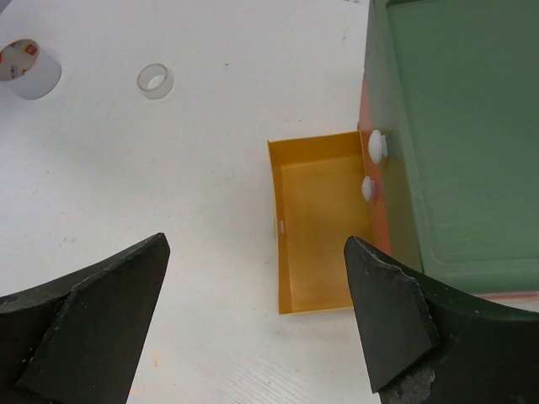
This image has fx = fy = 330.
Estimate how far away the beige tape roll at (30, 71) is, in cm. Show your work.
Actual size ≈ 7.9 cm
Edge pixels: (10, 88), (43, 50)
Size in the image = √((43 - 10)² + (88 - 50)²) = 50 px
Depth = focal length · actual size / size in the image = 330 · 7.9 / 50 = 52.1 cm
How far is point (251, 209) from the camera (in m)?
0.409
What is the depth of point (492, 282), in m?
0.142
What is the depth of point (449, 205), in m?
0.155
